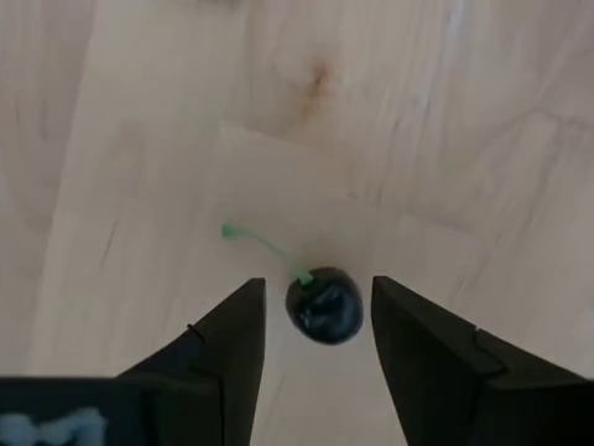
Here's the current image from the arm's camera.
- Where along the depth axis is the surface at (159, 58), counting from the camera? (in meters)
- The depth is 0.123m.
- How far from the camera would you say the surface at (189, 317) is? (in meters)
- Maybe 0.140m.
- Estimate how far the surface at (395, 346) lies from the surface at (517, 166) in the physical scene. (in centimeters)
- Best guess: 8.1cm.
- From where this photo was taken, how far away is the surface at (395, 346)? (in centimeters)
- About 8.8cm.
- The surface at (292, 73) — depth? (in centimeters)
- About 12.5cm.
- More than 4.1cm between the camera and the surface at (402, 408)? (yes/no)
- yes
